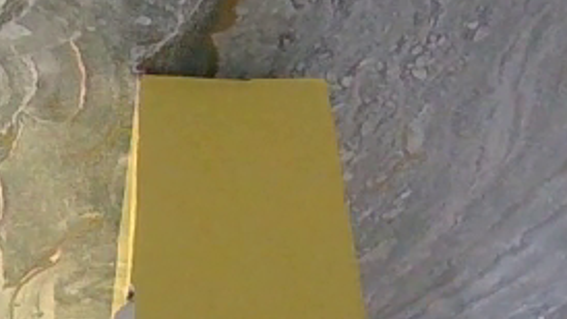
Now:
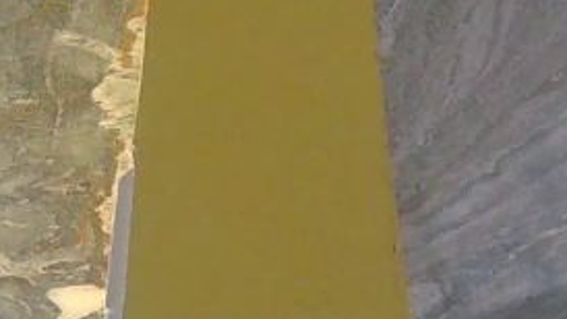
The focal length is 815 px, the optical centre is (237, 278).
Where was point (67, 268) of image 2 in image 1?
out of view
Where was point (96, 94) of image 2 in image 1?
hidden
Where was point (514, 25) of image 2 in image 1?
[533, 118]
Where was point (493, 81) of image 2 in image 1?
[516, 166]
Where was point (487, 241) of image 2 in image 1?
[517, 306]
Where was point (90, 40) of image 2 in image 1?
hidden
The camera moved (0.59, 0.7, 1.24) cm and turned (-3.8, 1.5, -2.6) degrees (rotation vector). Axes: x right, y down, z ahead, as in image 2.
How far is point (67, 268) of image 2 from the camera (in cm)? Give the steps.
In image 1: out of view, so can't triangulate
Depth by eye ≈ 19.5 cm
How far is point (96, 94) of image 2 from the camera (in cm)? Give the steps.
In image 1: hidden, so can't triangulate
Depth by eye ≈ 14.5 cm
